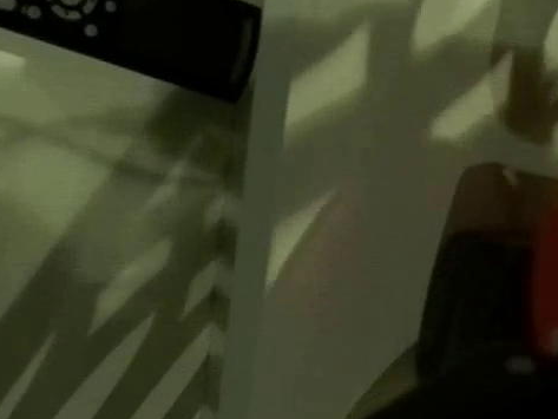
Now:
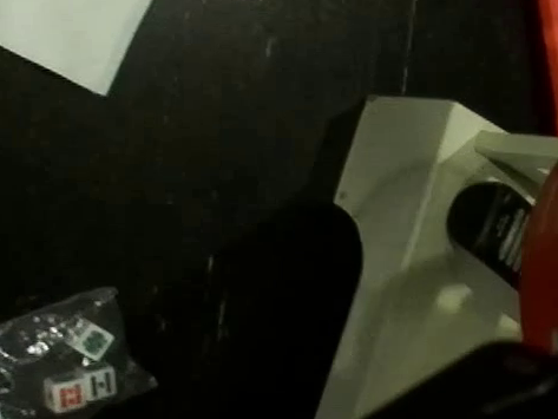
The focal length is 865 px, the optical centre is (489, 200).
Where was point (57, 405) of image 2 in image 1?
out of view
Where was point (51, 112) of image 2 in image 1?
out of view
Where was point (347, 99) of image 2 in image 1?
out of view
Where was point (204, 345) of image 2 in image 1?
out of view
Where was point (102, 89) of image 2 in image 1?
out of view
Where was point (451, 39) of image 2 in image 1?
out of view
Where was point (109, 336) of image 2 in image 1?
out of view
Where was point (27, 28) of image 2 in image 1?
out of view
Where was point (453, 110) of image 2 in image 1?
out of view
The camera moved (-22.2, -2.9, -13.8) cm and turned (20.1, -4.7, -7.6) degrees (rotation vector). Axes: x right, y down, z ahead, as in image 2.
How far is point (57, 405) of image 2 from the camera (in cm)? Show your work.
Same point in image 1: out of view, so can't triangulate
Depth: about 46.5 cm
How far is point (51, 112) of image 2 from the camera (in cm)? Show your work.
Same point in image 1: out of view, so can't triangulate
Depth: about 45.4 cm
